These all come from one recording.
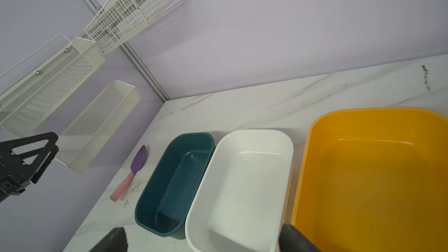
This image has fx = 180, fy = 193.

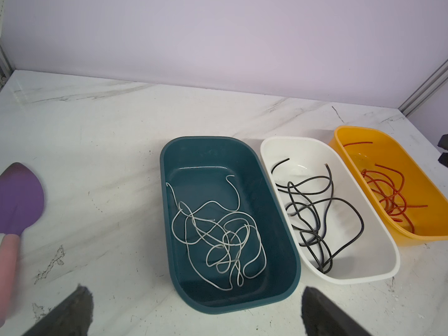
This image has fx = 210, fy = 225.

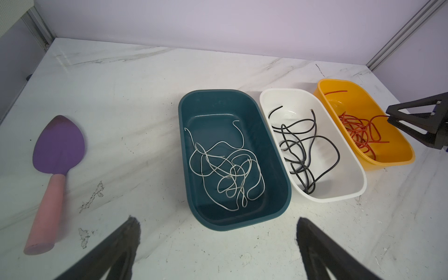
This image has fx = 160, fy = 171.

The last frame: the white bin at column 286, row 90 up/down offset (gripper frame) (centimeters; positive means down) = -1.3
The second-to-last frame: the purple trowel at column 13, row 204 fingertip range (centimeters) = 33.0
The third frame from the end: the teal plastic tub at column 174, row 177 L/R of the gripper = left
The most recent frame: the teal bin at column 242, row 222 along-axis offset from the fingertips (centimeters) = 7.9
